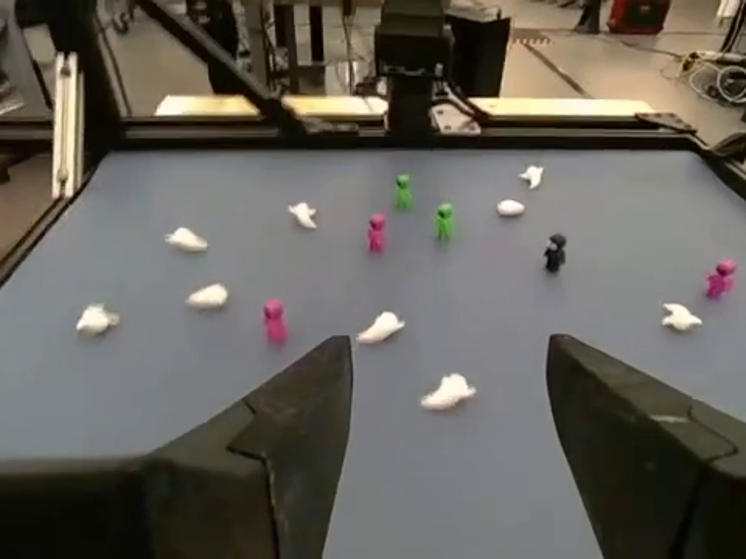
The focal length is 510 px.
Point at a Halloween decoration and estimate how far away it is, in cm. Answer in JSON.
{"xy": [448, 393], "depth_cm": 32.0}
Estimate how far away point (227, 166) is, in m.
0.573
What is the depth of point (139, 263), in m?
0.427
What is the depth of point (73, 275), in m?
0.411
